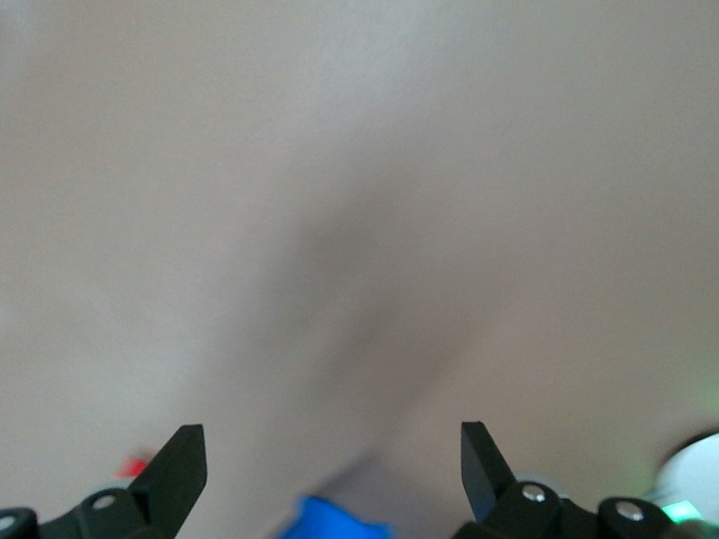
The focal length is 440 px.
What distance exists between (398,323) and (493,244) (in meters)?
0.150

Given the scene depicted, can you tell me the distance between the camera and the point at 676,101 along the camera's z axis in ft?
1.489

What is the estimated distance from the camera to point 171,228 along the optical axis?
1.631 ft

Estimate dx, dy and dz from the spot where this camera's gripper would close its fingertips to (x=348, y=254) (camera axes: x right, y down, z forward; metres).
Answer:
(-0.005, -0.080, 0.347)

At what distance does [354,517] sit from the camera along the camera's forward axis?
0.657 m

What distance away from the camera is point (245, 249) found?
0.507m

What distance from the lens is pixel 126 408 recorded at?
584 mm

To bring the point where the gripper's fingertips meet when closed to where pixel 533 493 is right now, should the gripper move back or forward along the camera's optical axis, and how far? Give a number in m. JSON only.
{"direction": "back", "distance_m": 0.061}

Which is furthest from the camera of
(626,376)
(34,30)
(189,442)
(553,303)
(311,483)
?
(311,483)

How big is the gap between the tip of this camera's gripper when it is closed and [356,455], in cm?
49.6

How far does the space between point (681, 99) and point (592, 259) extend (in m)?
0.189

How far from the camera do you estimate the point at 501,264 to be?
517mm

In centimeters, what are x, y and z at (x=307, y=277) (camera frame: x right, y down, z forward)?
(-6.6, 0.8, 52.1)

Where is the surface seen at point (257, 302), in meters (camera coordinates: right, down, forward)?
(-0.128, 0.038, 0.531)

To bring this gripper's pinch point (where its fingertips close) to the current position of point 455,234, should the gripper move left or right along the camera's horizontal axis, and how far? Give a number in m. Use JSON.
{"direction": "right", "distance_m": 0.119}

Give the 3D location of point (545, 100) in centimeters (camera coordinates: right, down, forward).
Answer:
(19.2, -17.9, 45.3)

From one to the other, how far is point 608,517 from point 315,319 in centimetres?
46.0

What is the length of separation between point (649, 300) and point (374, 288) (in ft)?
1.125

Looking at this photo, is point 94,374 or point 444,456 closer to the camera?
point 94,374

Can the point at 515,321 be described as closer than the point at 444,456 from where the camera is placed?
Yes

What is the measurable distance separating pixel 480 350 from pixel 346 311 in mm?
180

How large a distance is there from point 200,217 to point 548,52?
41.0cm

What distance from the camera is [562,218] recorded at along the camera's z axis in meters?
0.498

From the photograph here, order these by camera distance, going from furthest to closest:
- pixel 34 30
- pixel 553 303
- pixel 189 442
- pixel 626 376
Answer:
1. pixel 626 376
2. pixel 553 303
3. pixel 34 30
4. pixel 189 442

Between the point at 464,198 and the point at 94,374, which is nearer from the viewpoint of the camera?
the point at 464,198

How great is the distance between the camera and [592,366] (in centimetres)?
56.9

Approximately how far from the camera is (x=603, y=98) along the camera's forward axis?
0.453 meters
